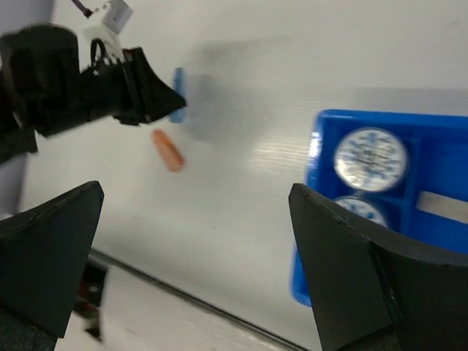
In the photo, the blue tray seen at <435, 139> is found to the right of the gripper.
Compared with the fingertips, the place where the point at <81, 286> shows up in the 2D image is lower.
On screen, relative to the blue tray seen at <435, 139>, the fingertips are lower.
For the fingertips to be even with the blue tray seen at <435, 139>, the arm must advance 0.14 meters.
